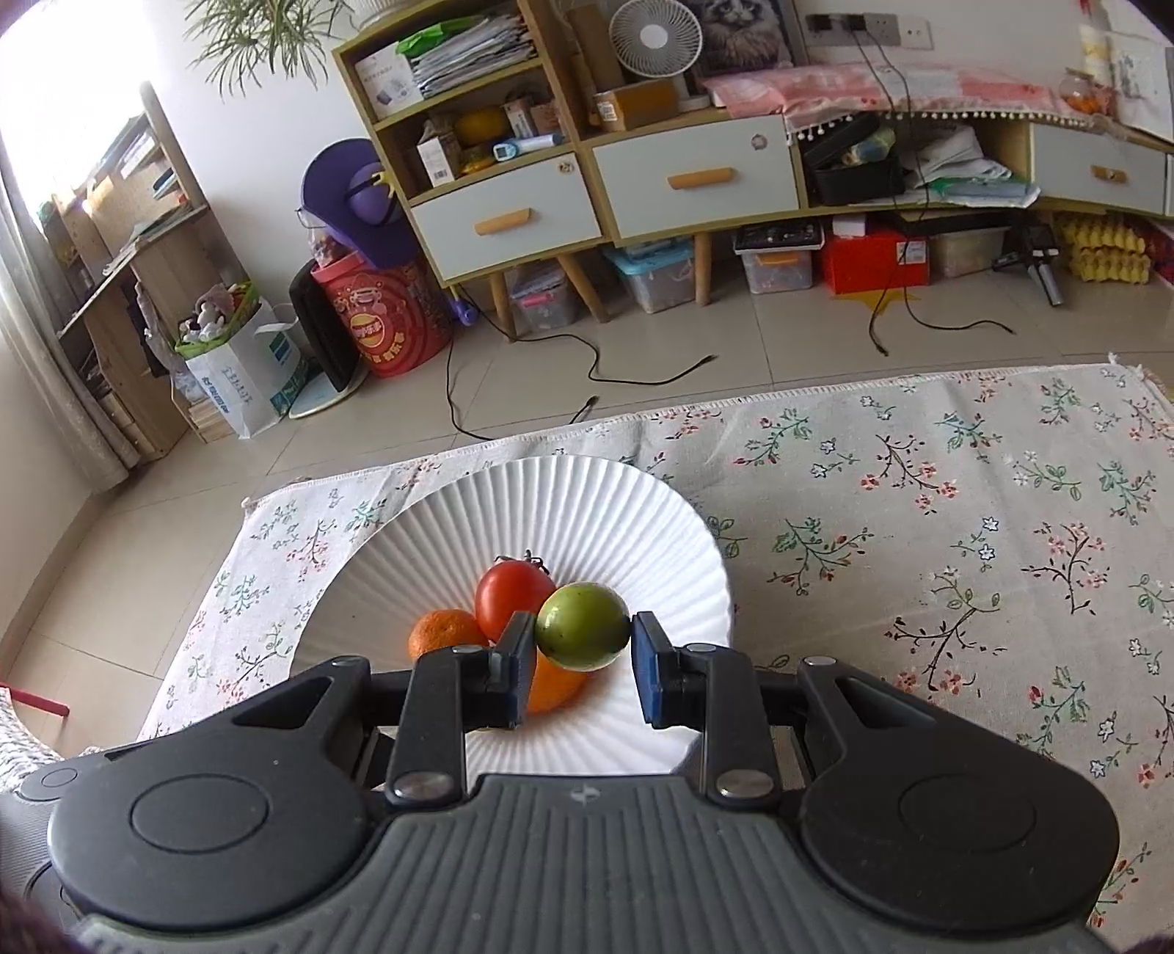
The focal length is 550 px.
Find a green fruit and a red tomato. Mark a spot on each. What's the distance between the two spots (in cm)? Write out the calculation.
Green fruit: pixel (585, 627), depth ≈ 12.7 cm
Red tomato: pixel (511, 584), depth ≈ 23.1 cm
Offset across the image ≈ 3.1 cm
Depth offset = 23.1 − 12.7 = 10.4 cm
Straight-line distance = √(offset across the image² + depth offset²) = √(3.1² + 10.4²) = 10.9 cm
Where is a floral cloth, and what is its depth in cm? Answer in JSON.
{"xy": [968, 538], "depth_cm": 21.6}
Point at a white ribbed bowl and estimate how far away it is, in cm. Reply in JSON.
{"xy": [601, 521], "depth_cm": 25.7}
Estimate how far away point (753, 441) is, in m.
0.298
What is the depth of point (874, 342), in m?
0.847
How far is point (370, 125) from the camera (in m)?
0.835
